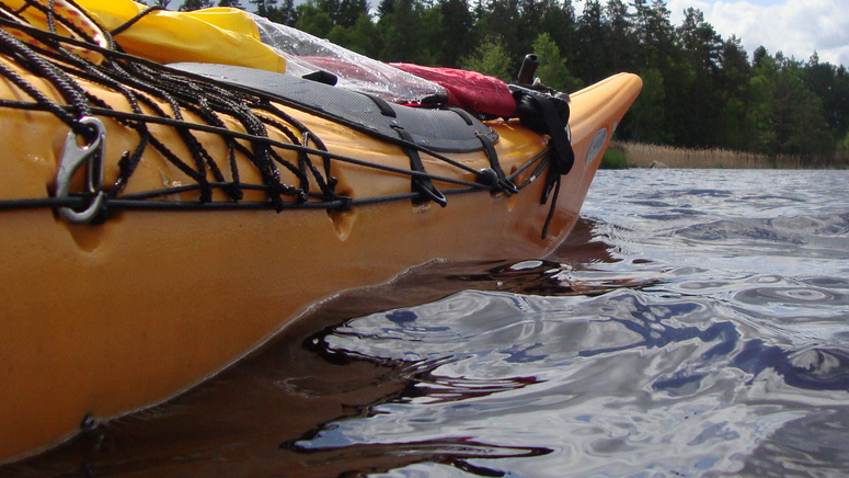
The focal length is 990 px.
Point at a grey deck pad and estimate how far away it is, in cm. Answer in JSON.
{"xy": [355, 107], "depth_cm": 83.6}
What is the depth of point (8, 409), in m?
0.476
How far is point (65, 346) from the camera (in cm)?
50.0
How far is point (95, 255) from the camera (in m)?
0.516
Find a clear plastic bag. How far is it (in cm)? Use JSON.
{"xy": [347, 67], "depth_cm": 103.9}
